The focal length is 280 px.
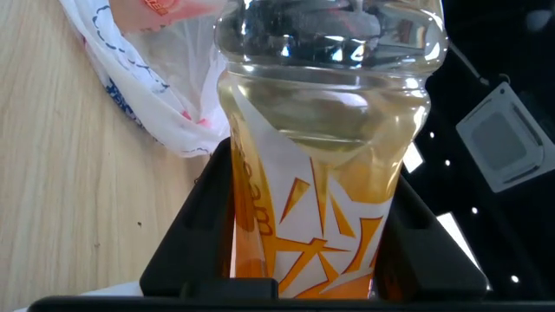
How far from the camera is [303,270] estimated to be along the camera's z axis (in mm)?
87

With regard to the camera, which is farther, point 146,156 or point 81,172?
point 146,156

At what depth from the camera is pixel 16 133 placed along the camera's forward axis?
148mm

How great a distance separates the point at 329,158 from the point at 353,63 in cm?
2.5

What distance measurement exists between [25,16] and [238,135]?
19.4 cm

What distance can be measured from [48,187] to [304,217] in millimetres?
156

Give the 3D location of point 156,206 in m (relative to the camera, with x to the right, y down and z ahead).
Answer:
(-0.126, 0.052, 0.301)

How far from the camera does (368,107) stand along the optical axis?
7.4 cm

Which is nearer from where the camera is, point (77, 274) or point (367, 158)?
point (367, 158)

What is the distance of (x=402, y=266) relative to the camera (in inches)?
2.94

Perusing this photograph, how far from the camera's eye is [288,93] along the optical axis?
0.243ft

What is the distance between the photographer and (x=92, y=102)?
0.23 meters

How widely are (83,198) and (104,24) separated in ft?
0.47

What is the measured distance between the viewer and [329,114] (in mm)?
74

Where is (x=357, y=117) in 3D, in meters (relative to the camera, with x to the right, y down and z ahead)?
(0.021, -0.010, 0.074)

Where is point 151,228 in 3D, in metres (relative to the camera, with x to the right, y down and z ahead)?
(-0.120, 0.069, 0.275)

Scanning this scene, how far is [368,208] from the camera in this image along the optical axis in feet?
0.27

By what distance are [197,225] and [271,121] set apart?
3.6 cm

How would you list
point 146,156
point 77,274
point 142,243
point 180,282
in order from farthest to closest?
point 146,156
point 142,243
point 77,274
point 180,282

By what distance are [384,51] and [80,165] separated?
20.2 cm

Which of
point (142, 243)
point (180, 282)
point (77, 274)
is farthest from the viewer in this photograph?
point (142, 243)

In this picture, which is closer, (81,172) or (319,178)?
(319,178)

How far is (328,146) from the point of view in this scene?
0.07 m
